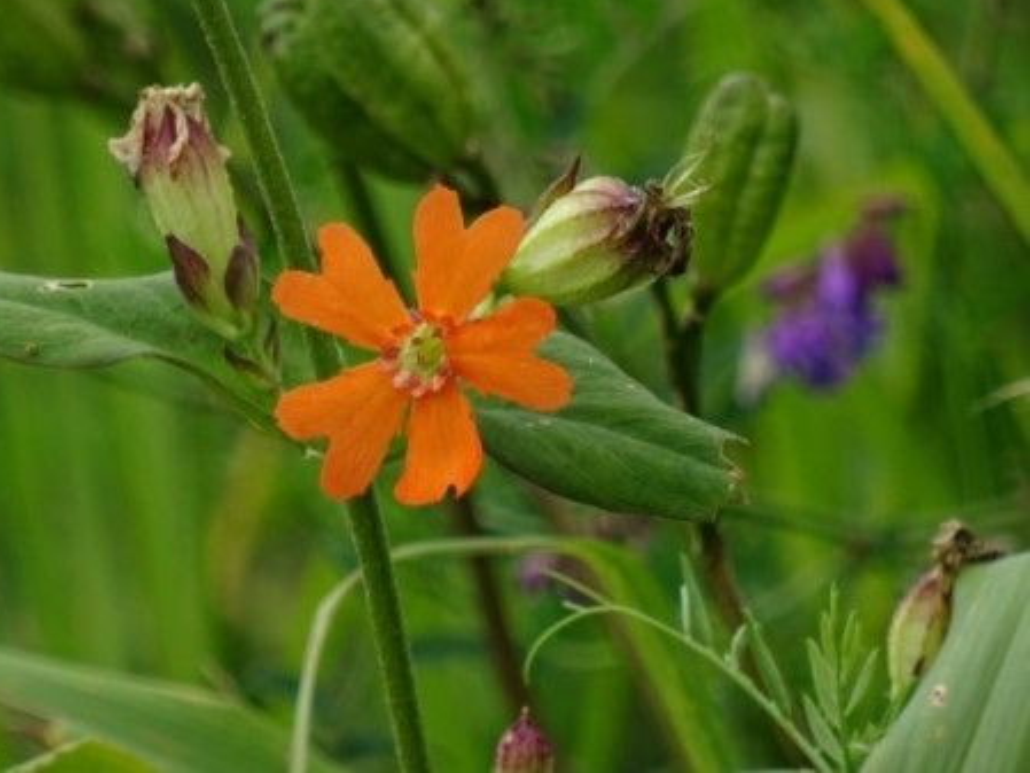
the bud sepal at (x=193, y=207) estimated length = 4 centimeters
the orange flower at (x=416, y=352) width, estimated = 4 centimeters
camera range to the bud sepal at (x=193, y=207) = 54 centimeters
